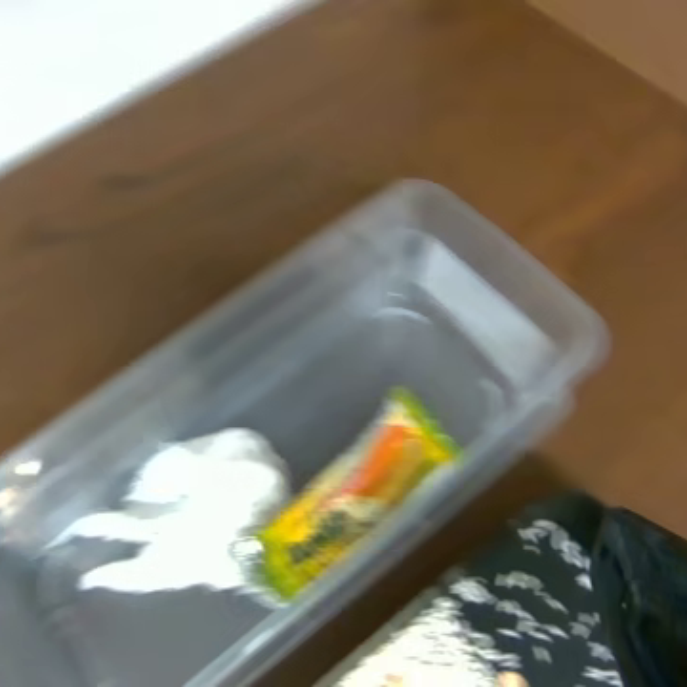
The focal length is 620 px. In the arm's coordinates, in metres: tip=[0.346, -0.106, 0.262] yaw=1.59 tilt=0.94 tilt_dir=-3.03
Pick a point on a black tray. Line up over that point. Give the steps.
Black tray: pixel (508, 592)
Where the gripper would land: (337, 649)
Offset right in the picture ≈ 0.092 m
Offset up in the picture ≈ 0.028 m
Picture right, in the arm's axes = (cos(yaw), sin(yaw)) = (cos(1.59), sin(1.59)) = (-0.019, 1.000)
Picture up, in the arm's axes = (-sin(yaw), cos(yaw)) = (-1.000, -0.019)
Move = offset right × picture right + offset up × picture up = 0.092 × (-0.019, 1.000) + 0.028 × (-1.000, -0.019) = (-0.030, 0.091) m
Goal = tip + move = (0.346, -0.106) + (-0.030, 0.091) = (0.316, -0.015) m
Distance to move = √((-0.030)² + 0.091²) = 0.096 m
Lined up to begin with (within 0.02 m)? 0.096 ≥ 0.02, so no
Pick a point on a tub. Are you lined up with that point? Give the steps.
Tub: pixel (508, 287)
Where the gripper would land: (337, 649)
Offset right in the picture ≈ 0.098 m
Offset up in the picture ≈ 0.168 m
Picture right, in the arm's axes = (cos(yaw), sin(yaw)) = (cos(1.59), sin(1.59)) = (-0.019, 1.000)
Picture up, in the arm's axes = (-sin(yaw), cos(yaw)) = (-1.000, -0.019)
Move = offset right × picture right + offset up × picture up = 0.098 × (-0.019, 1.000) + 0.168 × (-1.000, -0.019) = (-0.170, 0.095) m
Goal = tip + move = (0.346, -0.106) + (-0.170, 0.095) = (0.176, -0.011) m
Distance to move = √((-0.170)² + 0.095²) = 0.195 m
Lined up (within 0.02 m)? 0.195 ≥ 0.02, so no
